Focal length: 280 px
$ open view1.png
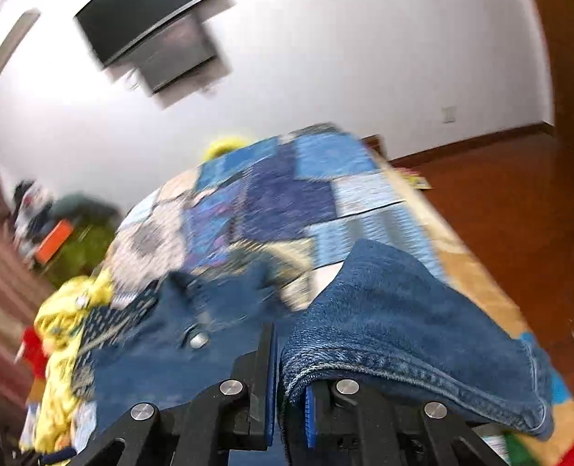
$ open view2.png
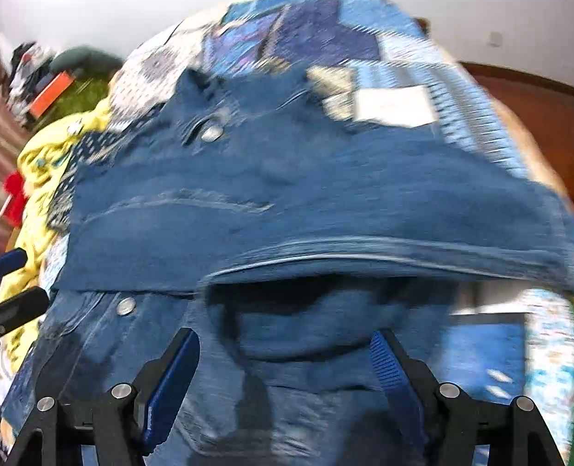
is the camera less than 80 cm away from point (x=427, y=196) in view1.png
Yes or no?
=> no
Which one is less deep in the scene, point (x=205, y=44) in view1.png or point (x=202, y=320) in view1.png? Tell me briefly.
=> The nearer one is point (x=202, y=320) in view1.png.
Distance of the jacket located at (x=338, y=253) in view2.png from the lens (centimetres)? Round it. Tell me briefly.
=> 12 cm from the camera.
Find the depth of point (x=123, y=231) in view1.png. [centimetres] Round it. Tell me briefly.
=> Close to 74 cm.
